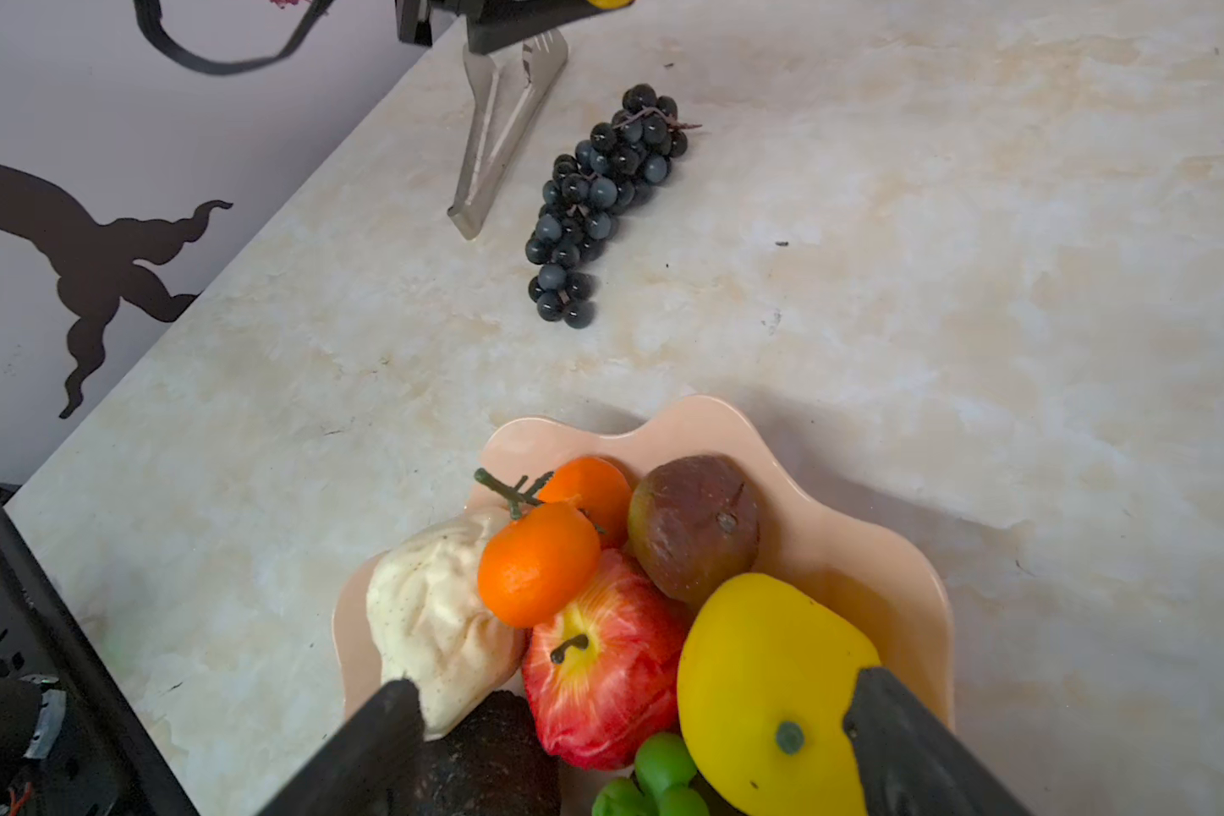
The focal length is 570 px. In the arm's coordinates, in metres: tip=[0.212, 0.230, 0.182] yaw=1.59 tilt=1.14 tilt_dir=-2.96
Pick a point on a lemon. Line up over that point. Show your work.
Lemon: pixel (768, 687)
Spot straight below the gripper: (721, 750)
Error right in the picture ~ 0.015 m
Error up in the picture ~ 0.012 m
Picture right, in the arm's axes = (cos(yaw), sin(yaw)) = (cos(1.59), sin(1.59)) = (-0.019, 1.000)
Picture up, in the arm's axes = (-sin(yaw), cos(yaw)) = (-1.000, -0.019)
Move = error right * picture right + error up * picture up = 0.015 * (-0.019, 1.000) + 0.012 * (-1.000, -0.019) = (-0.012, 0.015) m
Goal = tip + move = (0.212, 0.230) + (-0.012, 0.015) = (0.200, 0.245) m
Length of the move = sqrt((-0.012)**2 + 0.015**2) = 0.019 m
Lined up before the move (within 0.02 m)? 0.019 < 0.02, so yes
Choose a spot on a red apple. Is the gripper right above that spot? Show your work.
Red apple: pixel (601, 668)
Spot straight below the gripper: (721, 750)
Error right in the picture ~ -0.044 m
Error up in the picture ~ 0.026 m
Picture right, in the arm's axes = (cos(yaw), sin(yaw)) = (cos(1.59), sin(1.59)) = (-0.019, 1.000)
Picture up, in the arm's axes = (-sin(yaw), cos(yaw)) = (-1.000, -0.019)
Move = error right * picture right + error up * picture up = -0.044 * (-0.019, 1.000) + 0.026 * (-1.000, -0.019) = (-0.025, -0.044) m
Goal = tip + move = (0.212, 0.230) + (-0.025, -0.044) = (0.187, 0.186) m
Length of the move = sqrt((-0.025)**2 + (-0.044)**2) = 0.051 m
Lined up (within 0.02 m)? 0.051 >= 0.02, so no
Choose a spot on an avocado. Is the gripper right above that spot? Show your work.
Avocado: pixel (486, 793)
Spot straight below the gripper: (721, 750)
Error right in the picture ~ -0.079 m
Error up in the picture ~ -0.006 m
Picture right, in the arm's axes = (cos(yaw), sin(yaw)) = (cos(1.59), sin(1.59)) = (-0.019, 1.000)
Picture up, in the arm's axes = (-sin(yaw), cos(yaw)) = (-1.000, -0.019)
Move = error right * picture right + error up * picture up = -0.079 * (-0.019, 1.000) + (-0.006) * (-1.000, -0.019) = (0.008, -0.079) m
Goal = tip + move = (0.212, 0.230) + (0.008, -0.079) = (0.220, 0.151) m
Length of the move = sqrt(0.008**2 + (-0.079)**2) = 0.079 m
Lined up (within 0.02 m)? 0.079 >= 0.02, so no
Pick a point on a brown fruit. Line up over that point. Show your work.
Brown fruit: pixel (694, 524)
Spot straight below the gripper: (721, 750)
Error right in the picture ~ -0.007 m
Error up in the picture ~ 0.066 m
Picture right, in the arm's axes = (cos(yaw), sin(yaw)) = (cos(1.59), sin(1.59)) = (-0.019, 1.000)
Picture up, in the arm's axes = (-sin(yaw), cos(yaw)) = (-1.000, -0.019)
Move = error right * picture right + error up * picture up = -0.007 * (-0.019, 1.000) + 0.066 * (-1.000, -0.019) = (-0.066, -0.008) m
Goal = tip + move = (0.212, 0.230) + (-0.066, -0.008) = (0.146, 0.222) m
Length of the move = sqrt((-0.066)**2 + (-0.008)**2) = 0.066 m
Lined up before the move (within 0.02 m)? 0.066 >= 0.02, so no
